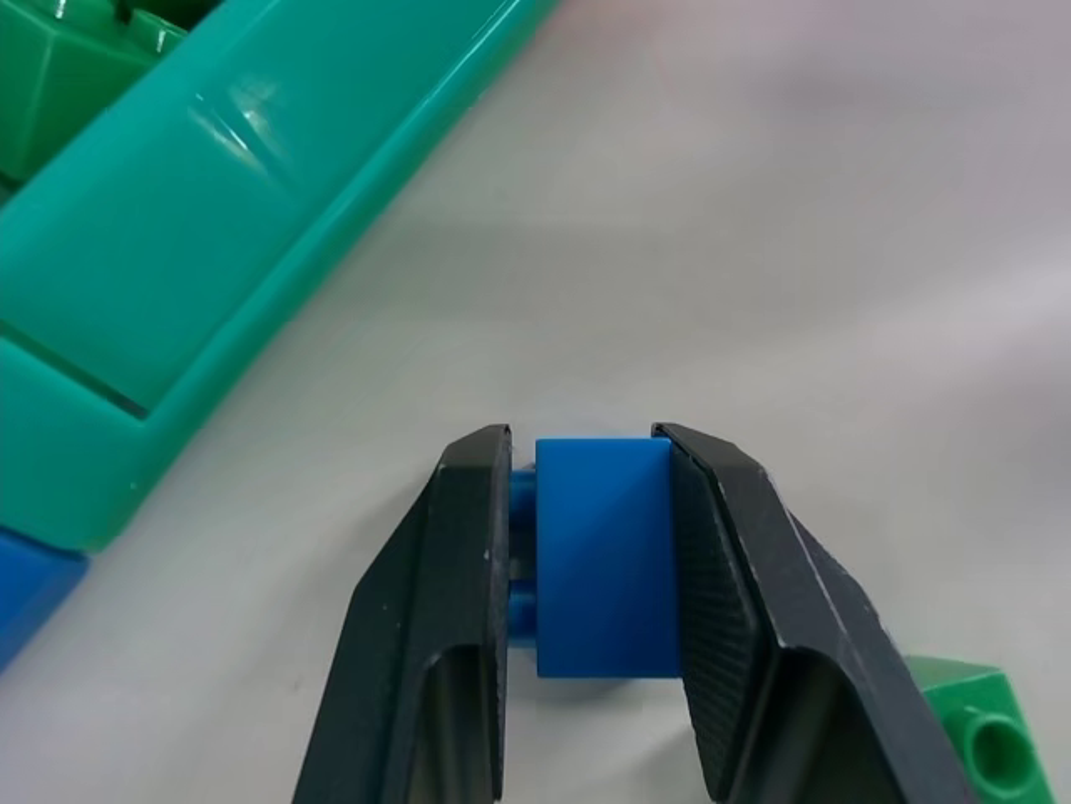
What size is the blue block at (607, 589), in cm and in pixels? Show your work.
Actual size ≈ 3.0 cm
Edges: (607, 439), (607, 677)
Size in pixels = 677 - 439 = 238 px
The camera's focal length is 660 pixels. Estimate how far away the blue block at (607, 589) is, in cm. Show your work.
Distance from the camera = focal length * actual size / size in pixels = 660 * 3.0 / 238 = 8.3 cm
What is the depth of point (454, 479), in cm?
7.8
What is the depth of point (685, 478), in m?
0.082
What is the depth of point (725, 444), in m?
0.087
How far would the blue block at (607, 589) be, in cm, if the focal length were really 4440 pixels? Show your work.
Distance from the camera = focal length * actual size / size in pixels = 4440 * 3.0 / 238 = 56.0 cm
